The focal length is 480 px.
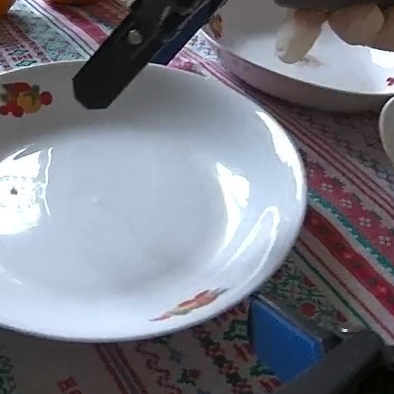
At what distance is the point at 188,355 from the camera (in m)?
0.17

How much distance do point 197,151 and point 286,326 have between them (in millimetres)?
142

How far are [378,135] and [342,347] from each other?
0.789ft

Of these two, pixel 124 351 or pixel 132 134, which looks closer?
pixel 124 351

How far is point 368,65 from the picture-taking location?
0.37m

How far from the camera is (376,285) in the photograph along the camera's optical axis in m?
0.20

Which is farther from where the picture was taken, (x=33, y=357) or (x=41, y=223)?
(x=41, y=223)

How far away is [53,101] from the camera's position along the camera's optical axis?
25.2 centimetres

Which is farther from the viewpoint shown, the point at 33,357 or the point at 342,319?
the point at 342,319

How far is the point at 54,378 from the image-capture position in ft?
0.50

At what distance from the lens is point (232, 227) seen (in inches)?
8.02

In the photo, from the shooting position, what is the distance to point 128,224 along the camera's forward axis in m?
0.21

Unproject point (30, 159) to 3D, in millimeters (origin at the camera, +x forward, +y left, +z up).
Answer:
(231, 82, 19)

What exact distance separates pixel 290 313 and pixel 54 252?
105 mm

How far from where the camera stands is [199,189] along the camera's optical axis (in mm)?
227

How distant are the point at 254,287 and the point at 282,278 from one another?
0.200ft

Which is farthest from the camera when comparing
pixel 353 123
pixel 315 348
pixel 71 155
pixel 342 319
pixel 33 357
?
pixel 353 123

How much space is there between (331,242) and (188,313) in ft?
0.34

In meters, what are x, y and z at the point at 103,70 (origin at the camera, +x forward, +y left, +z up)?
(0.181, 0.036, 0.049)

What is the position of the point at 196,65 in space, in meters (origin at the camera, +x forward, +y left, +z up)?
(0.341, -0.001, 0.094)

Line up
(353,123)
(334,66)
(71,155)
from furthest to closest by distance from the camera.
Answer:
(334,66) → (353,123) → (71,155)

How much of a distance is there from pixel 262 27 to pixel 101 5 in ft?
0.50

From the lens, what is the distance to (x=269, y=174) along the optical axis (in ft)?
0.70
